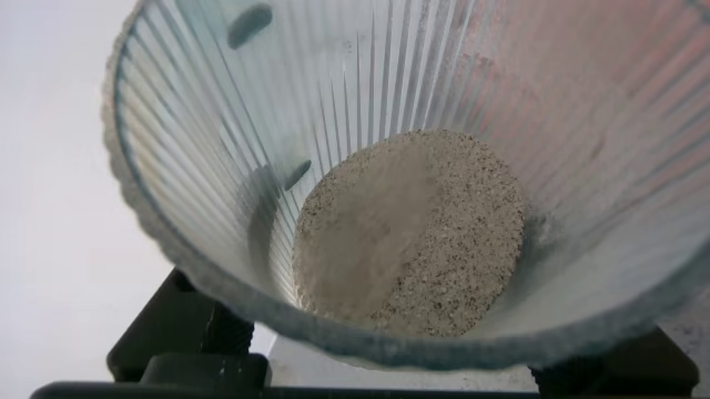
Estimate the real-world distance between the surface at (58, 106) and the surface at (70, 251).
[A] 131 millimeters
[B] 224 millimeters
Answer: [A] 131 millimeters
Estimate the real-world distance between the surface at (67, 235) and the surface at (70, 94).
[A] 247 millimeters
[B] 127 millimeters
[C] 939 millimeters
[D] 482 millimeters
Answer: [B] 127 millimeters
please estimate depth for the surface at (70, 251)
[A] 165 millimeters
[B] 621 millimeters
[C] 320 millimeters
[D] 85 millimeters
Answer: [C] 320 millimeters
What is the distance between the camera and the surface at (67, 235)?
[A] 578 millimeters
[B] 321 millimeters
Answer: [B] 321 millimeters
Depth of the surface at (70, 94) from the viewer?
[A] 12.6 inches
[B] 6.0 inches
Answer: [A] 12.6 inches
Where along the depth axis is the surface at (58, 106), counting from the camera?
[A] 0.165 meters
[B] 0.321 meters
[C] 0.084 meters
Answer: [B] 0.321 meters
